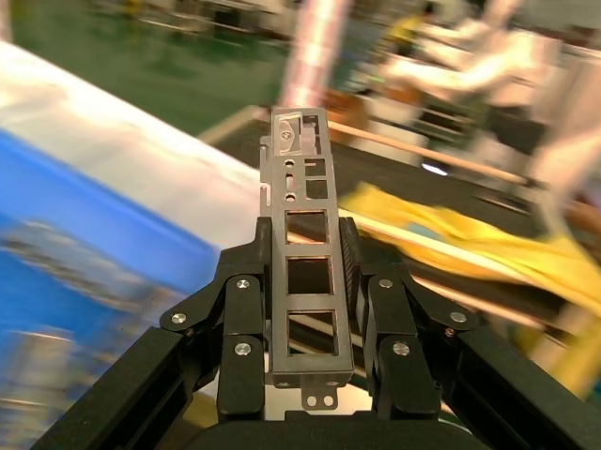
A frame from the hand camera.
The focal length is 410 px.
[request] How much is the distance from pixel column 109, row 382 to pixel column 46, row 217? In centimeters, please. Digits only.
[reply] 31.2
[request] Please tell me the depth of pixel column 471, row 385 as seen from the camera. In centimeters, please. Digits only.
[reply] 9.9
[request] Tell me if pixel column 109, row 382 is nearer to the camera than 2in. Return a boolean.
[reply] False
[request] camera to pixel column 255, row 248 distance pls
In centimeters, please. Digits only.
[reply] 14.2
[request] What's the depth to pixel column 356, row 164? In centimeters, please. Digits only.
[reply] 137.1
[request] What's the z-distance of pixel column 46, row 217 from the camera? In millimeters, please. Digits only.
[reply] 337
